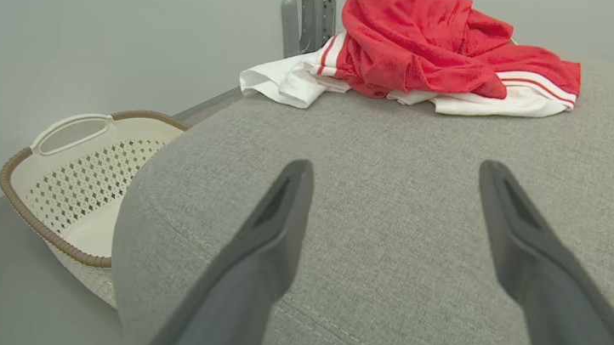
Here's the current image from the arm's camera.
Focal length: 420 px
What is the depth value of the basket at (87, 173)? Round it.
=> Approx. 74 cm
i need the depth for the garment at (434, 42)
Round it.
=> Approx. 36 cm
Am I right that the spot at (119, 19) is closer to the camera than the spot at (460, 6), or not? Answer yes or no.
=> No
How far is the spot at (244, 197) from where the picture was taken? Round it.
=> Approx. 29 cm
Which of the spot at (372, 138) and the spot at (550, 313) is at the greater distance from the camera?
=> The spot at (372, 138)
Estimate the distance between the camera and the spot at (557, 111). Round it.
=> Approx. 33 cm
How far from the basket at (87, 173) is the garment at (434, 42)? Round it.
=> Approx. 62 cm
